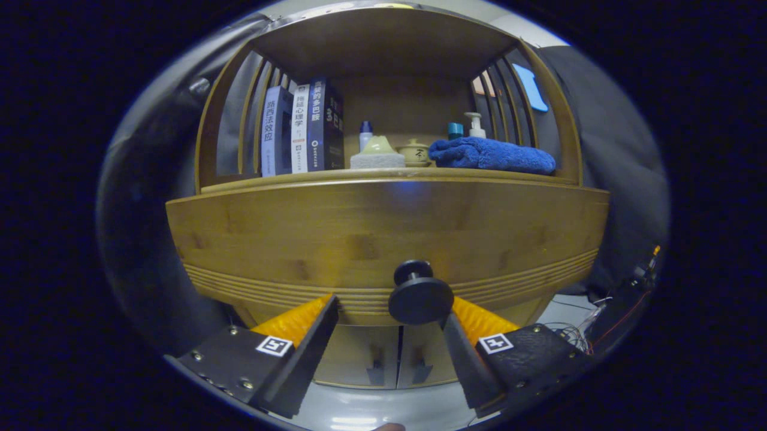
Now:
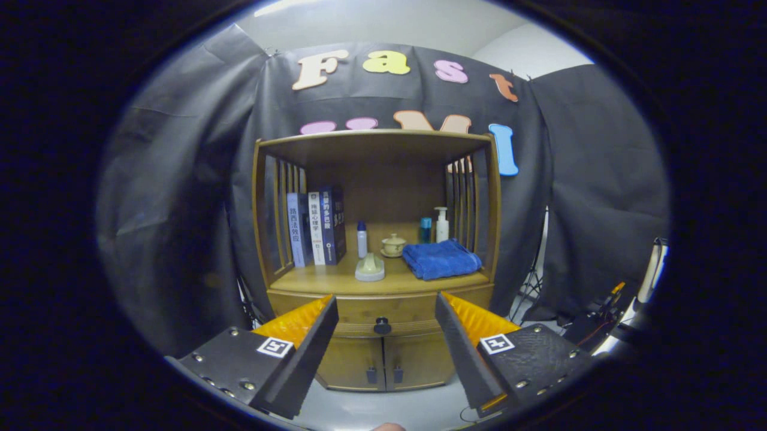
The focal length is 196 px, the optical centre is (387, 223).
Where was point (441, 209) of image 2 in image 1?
[474, 115]
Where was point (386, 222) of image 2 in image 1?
[400, 133]
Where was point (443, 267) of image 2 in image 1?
[508, 153]
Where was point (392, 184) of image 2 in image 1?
[406, 92]
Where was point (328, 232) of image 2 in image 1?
[316, 126]
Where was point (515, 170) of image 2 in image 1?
[545, 107]
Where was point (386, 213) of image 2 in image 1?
[399, 124]
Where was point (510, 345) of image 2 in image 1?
on the gripper
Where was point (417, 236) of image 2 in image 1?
hidden
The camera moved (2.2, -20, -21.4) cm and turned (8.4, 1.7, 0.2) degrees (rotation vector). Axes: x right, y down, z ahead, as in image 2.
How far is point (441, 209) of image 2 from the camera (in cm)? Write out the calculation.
Same point in image 1: (474, 115)
Lens distortion: too large to triangulate
Depth ≈ 66.2 cm
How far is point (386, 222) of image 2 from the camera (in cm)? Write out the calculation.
Same point in image 1: (400, 133)
Lens distortion: too large to triangulate
Depth ≈ 74.4 cm
